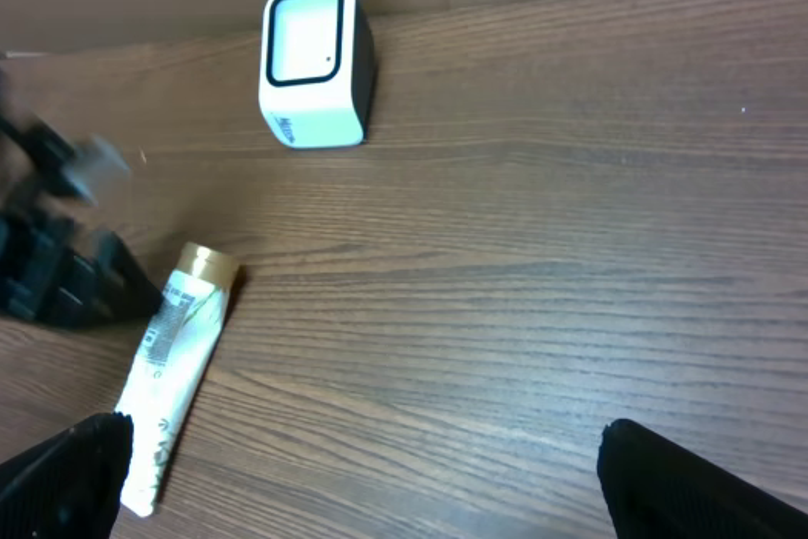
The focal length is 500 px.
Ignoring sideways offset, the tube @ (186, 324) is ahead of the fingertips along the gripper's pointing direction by 27.6 centimeters.
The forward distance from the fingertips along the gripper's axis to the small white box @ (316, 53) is 38.4 centimeters.
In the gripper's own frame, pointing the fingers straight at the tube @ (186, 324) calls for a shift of 14.8 centimeters left and 14.6 centimeters down.
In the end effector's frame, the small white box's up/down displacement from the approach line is 5.5 centimeters up.
